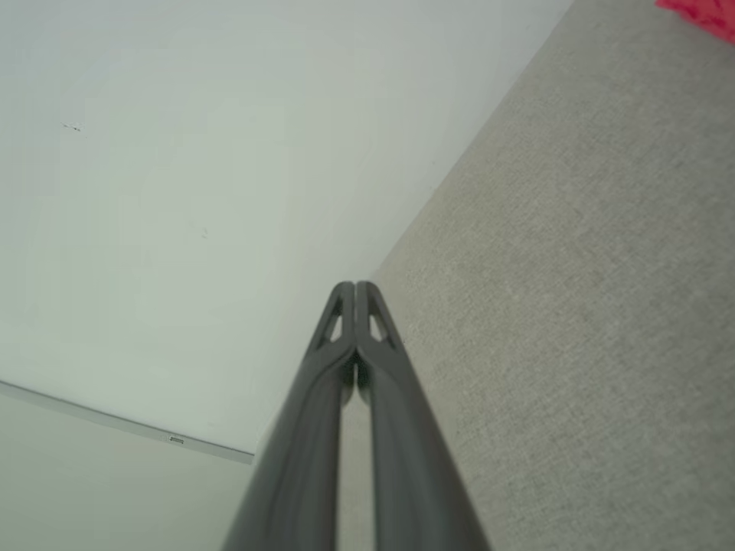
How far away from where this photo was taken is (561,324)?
0.646 ft

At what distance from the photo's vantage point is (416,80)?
1.726 ft

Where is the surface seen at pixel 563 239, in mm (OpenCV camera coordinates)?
(111, -21, 217)

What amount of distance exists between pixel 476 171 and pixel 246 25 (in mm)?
377

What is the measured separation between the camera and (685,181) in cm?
16.8

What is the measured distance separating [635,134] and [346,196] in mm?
463

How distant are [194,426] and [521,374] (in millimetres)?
1063

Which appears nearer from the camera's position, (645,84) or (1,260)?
(645,84)

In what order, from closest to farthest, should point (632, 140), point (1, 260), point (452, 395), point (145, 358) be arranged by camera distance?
1. point (632, 140)
2. point (452, 395)
3. point (1, 260)
4. point (145, 358)

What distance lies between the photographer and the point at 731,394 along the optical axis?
12.9cm

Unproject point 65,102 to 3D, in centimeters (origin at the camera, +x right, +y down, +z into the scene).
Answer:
(-45.8, -26.4, 53.4)

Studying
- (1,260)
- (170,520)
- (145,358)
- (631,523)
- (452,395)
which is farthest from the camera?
(170,520)

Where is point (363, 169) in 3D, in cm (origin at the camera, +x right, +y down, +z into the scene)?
(-0.8, -17.1, 60.0)

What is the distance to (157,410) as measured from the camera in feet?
3.249

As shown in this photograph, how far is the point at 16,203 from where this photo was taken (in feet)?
2.065

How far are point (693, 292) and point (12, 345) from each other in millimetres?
1175

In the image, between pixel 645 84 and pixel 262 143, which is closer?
pixel 645 84

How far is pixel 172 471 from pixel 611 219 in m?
1.232

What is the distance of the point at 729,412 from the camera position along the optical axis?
0.418 ft

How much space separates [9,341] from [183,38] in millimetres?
812

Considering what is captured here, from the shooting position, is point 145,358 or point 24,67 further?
point 145,358

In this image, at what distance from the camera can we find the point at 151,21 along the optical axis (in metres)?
0.480

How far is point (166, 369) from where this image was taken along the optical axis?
0.890m
